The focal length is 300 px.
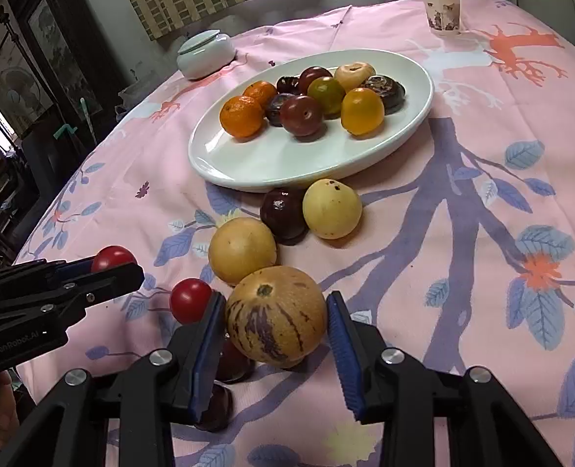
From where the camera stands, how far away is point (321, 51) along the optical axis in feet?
1.493

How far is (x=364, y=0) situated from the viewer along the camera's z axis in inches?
34.84

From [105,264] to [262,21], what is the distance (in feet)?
4.298

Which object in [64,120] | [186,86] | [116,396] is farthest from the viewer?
[64,120]

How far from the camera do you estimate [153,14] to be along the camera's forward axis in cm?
105.8

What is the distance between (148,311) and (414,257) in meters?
0.195

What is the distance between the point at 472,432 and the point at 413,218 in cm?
15.3

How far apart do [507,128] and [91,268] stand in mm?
341

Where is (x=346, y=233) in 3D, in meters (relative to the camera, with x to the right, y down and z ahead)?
(0.037, 0.000, 0.186)

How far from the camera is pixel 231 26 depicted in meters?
1.117

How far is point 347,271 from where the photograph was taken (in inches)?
7.14

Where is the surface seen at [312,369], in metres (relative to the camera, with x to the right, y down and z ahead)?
(0.014, 0.073, 0.149)

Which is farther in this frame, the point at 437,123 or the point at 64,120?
the point at 64,120

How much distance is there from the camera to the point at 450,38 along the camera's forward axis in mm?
340

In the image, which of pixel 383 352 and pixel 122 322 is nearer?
pixel 383 352

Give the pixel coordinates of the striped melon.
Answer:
(276, 316)

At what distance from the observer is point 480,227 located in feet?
0.528

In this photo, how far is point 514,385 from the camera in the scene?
0.100m
